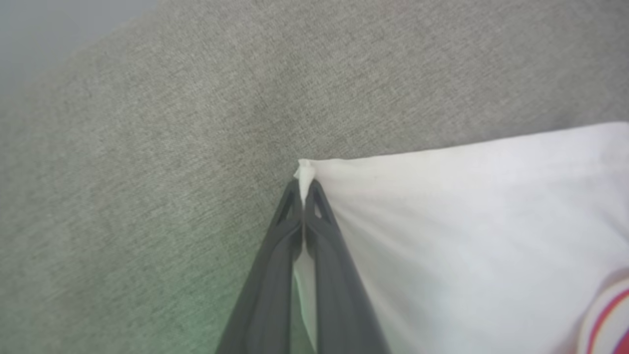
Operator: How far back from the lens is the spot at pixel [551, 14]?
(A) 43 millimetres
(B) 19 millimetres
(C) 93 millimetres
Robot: C
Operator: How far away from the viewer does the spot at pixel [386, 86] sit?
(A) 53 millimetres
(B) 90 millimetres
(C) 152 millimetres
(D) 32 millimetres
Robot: B
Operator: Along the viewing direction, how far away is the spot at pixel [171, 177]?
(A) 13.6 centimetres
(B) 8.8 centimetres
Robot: B
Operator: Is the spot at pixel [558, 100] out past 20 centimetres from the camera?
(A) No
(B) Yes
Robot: A
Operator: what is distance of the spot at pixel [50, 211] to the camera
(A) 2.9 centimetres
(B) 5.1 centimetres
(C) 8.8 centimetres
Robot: C
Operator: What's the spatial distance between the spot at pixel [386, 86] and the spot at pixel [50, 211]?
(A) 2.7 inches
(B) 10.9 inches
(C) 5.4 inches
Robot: C
